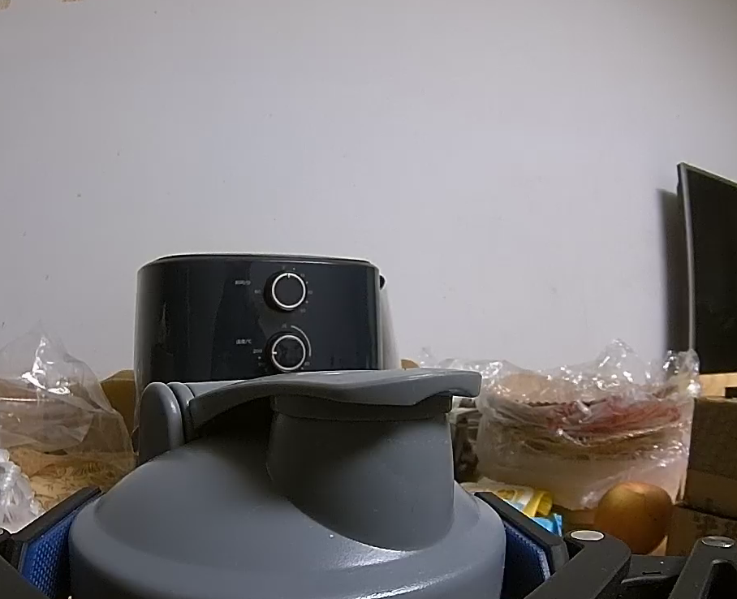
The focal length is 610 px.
1. Is the point at [673, 282] further away from the camera than the point at [530, 501]? (yes/no)
Yes.
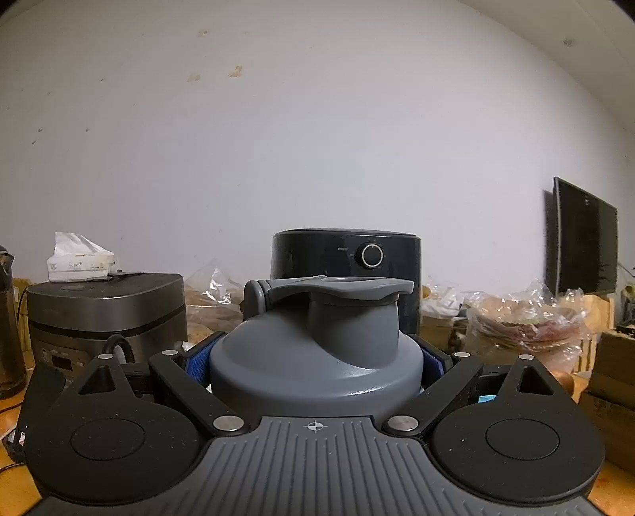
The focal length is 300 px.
2. Is the point at [239, 35] further away from the camera than the point at [207, 285]? (yes/no)
Yes.
